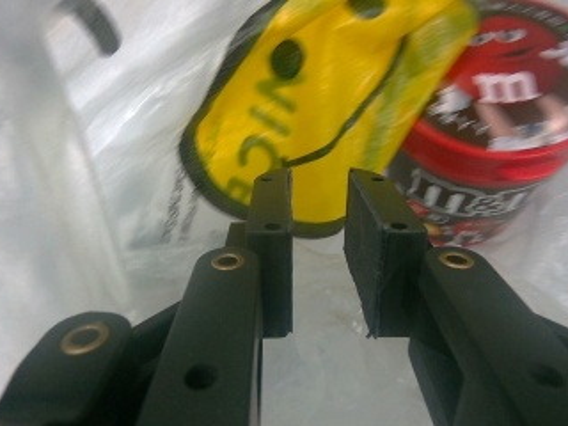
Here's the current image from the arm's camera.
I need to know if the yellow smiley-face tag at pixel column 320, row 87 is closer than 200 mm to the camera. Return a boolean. true
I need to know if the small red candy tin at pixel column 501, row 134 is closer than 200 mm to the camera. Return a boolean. true
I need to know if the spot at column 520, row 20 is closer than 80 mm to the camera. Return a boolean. false
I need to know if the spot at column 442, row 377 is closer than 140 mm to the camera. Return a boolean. true
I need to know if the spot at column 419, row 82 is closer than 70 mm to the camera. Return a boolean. false
